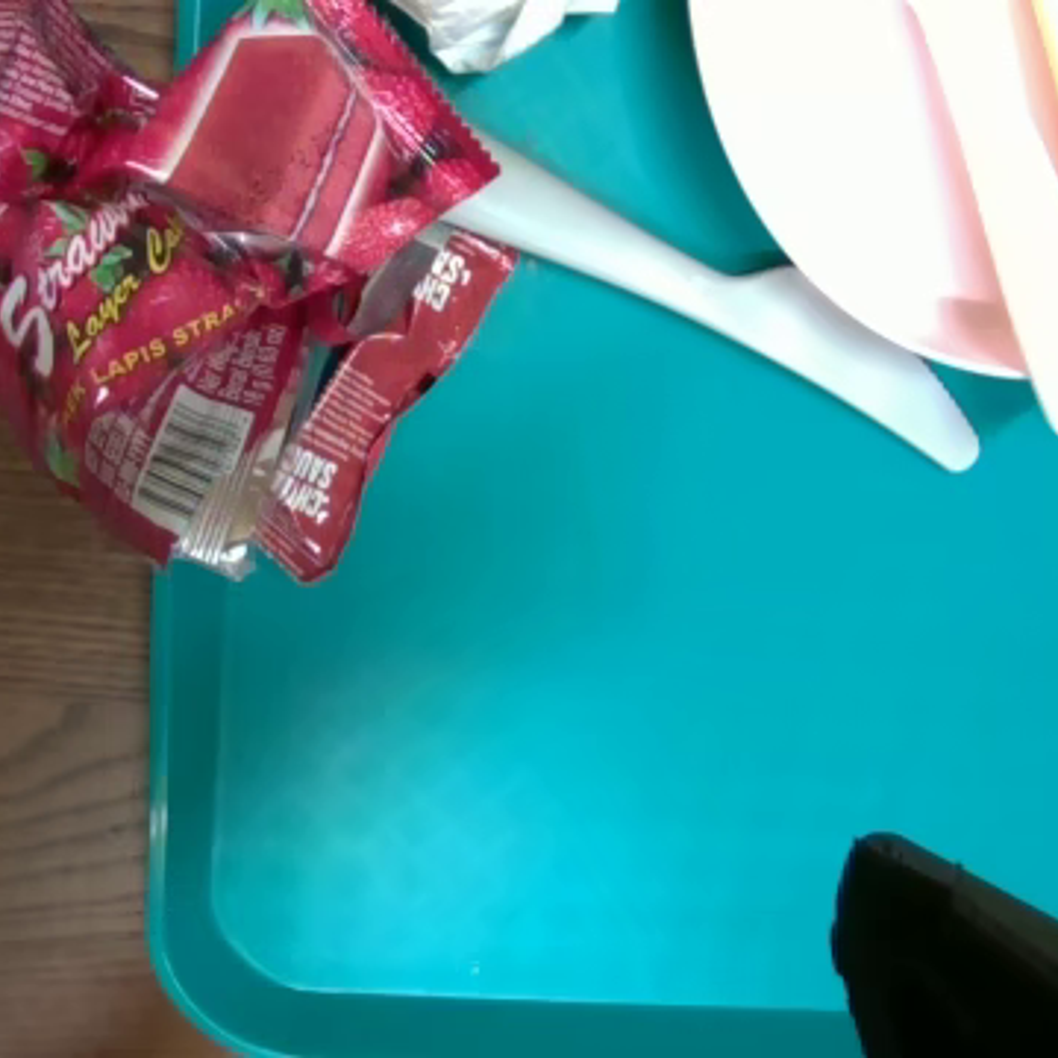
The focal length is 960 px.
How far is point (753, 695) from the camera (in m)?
0.257
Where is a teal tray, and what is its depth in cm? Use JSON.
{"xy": [695, 645], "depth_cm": 25.2}
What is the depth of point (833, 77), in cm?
20.3
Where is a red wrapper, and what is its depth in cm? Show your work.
Pixel: (304, 142)
Endpoints: (201, 55), (368, 268)
Size in the image = √((368 - 201)² + (268 - 55)²) = 271 px
Physical size ≈ 4.9 cm
Distance = focal length × physical size / size in the image = 960 × 4.9 / 271 = 17.4 cm
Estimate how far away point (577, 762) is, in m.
0.260
